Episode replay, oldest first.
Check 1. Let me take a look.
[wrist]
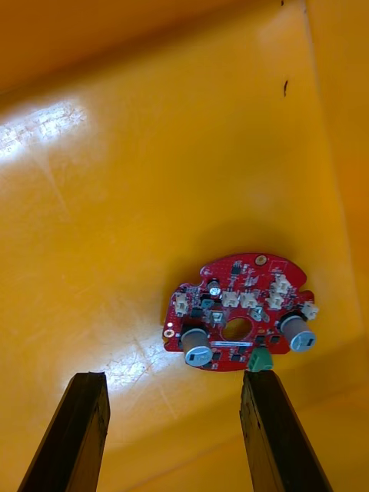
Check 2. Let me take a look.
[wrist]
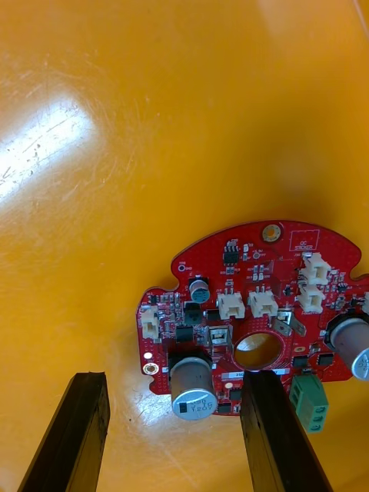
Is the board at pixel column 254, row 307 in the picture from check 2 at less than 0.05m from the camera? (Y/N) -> N
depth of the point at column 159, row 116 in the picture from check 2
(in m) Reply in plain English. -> The camera is 0.10m from the point at column 159, row 116 in the picture from check 2.
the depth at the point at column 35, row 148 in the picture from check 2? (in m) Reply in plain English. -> It's about 0.10m away.
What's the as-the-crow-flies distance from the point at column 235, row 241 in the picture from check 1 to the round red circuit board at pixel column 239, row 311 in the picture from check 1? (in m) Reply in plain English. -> Roughly 0.04m in a straight line.
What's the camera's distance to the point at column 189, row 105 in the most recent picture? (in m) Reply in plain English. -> Its depth is about 0.10m.
